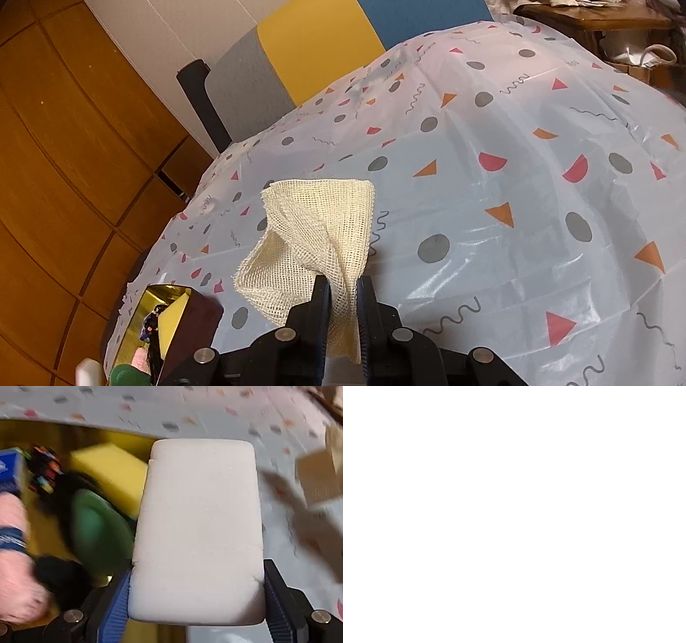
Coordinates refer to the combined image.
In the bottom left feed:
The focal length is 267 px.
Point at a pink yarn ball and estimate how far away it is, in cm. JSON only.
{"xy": [5, 555], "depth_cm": 16.1}
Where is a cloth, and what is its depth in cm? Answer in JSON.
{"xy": [328, 472], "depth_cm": 35.4}
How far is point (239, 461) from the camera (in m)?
0.138
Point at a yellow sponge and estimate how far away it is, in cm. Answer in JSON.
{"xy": [111, 468], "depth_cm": 27.3}
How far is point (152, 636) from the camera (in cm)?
19.7
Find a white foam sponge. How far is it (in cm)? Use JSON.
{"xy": [200, 529], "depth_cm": 11.8}
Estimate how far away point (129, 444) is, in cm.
32.5
